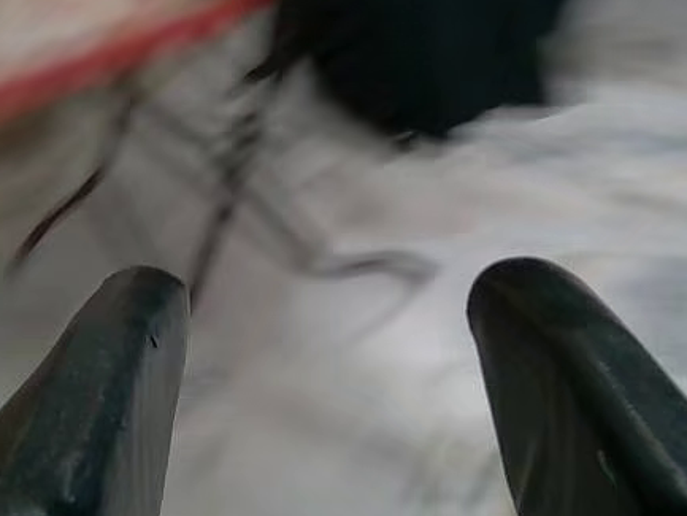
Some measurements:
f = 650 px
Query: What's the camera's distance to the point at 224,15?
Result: Looks like 0.36 meters.
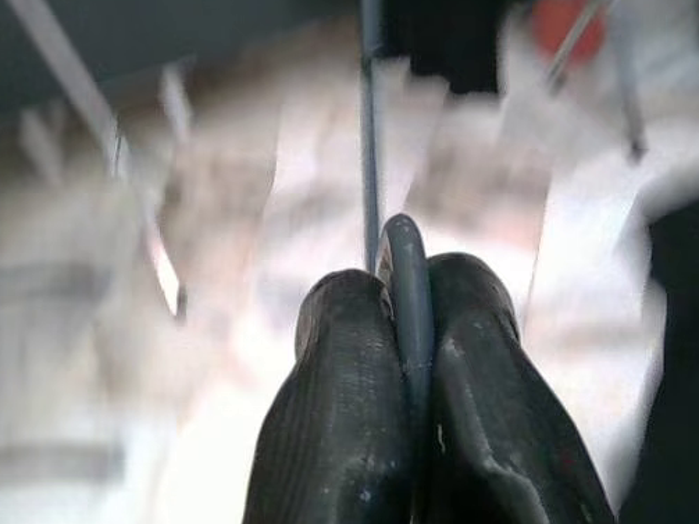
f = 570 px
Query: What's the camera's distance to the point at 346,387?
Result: Looks like 0.06 meters.
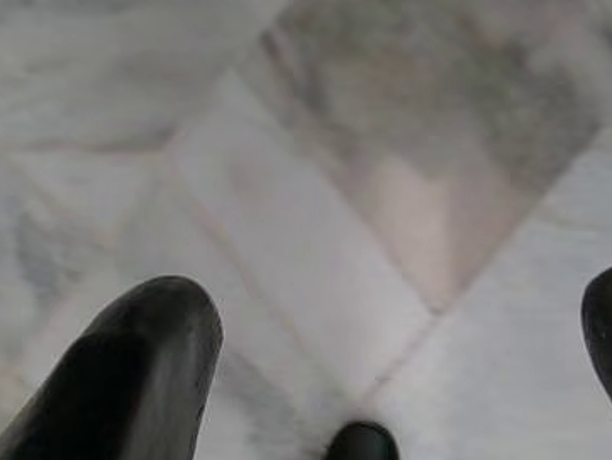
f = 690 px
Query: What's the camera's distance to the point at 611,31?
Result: Looks like 0.67 meters.
